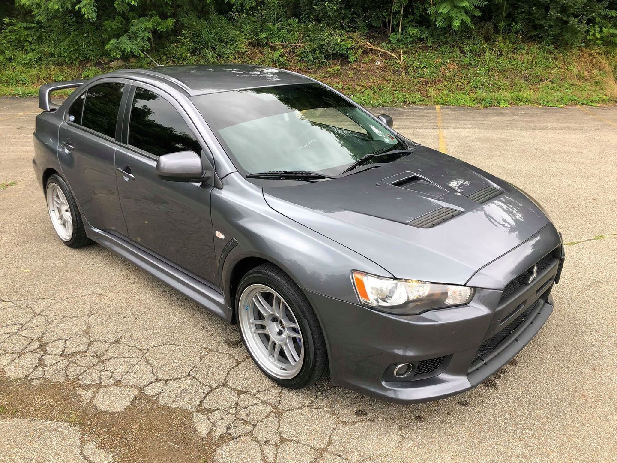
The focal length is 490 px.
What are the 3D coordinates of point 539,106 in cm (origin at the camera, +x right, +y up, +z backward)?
(528, 286, -1114)

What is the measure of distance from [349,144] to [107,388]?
2260mm

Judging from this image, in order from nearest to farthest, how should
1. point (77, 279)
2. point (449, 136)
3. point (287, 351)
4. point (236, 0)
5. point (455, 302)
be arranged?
point (455, 302), point (287, 351), point (77, 279), point (449, 136), point (236, 0)

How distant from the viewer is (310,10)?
15.2 metres

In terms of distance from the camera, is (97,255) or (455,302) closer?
(455,302)

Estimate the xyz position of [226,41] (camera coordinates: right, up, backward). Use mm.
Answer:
(-2555, 5904, -15164)

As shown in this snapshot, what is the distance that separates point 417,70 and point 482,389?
11.9 meters

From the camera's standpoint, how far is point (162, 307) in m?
3.77

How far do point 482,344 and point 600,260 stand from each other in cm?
239

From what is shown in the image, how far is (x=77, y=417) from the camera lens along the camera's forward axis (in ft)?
8.84

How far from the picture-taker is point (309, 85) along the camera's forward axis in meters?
4.03

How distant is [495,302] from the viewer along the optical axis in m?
2.39

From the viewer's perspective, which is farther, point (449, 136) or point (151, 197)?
point (449, 136)

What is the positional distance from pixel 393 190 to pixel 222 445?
1712 mm

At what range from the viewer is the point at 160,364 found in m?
3.13

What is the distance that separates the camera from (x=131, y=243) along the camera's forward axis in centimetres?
391

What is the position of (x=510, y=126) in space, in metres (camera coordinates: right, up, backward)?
(3.87, 2.00, -9.31)

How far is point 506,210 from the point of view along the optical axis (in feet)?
9.68

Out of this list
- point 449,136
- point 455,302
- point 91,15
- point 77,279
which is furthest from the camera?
point 91,15

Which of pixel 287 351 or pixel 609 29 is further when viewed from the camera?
pixel 609 29

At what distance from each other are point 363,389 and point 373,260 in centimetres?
67

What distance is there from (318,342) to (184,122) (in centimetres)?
173

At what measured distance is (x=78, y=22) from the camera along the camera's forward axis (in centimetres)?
1541
